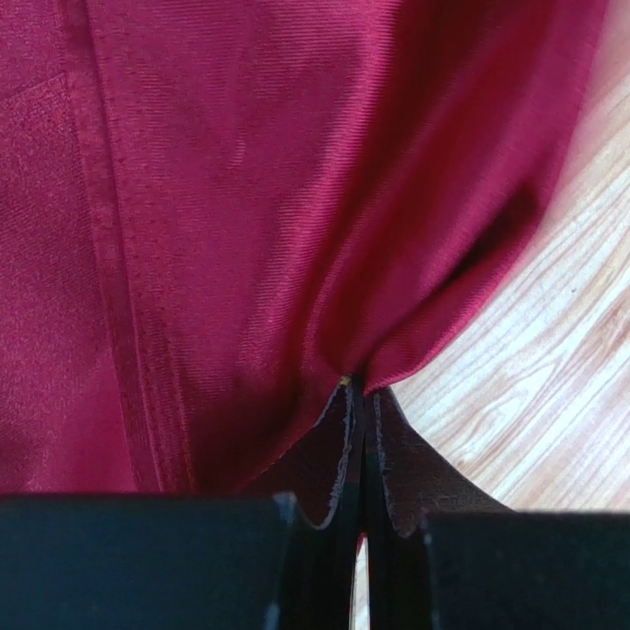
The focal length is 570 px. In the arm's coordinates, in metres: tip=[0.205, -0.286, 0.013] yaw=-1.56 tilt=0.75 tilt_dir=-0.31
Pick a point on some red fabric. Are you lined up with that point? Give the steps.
Red fabric: at (171, 208)
Going straight down, the gripper lands at: (357, 385)
Gap right in the image ≈ -0.047 m
Gap up in the image ≈ 0.047 m
Image right, in the arm's axes = (cos(yaw), sin(yaw)) = (cos(-1.56), sin(-1.56)) = (0.011, -1.000)
Image up, in the arm's axes = (-sin(yaw), cos(yaw)) = (1.000, 0.011)
Move = gap right × image right + gap up × image up = -0.047 × (0.011, -1.000) + 0.047 × (1.000, 0.011) = (0.046, 0.048) m
New position = tip + move = (0.205, -0.286) + (0.046, 0.048) = (0.251, -0.238) m
Distance to move = √(0.046² + 0.048²) = 0.066 m
Lined up (within 0.02 m)? 0.066 ≥ 0.02, so no
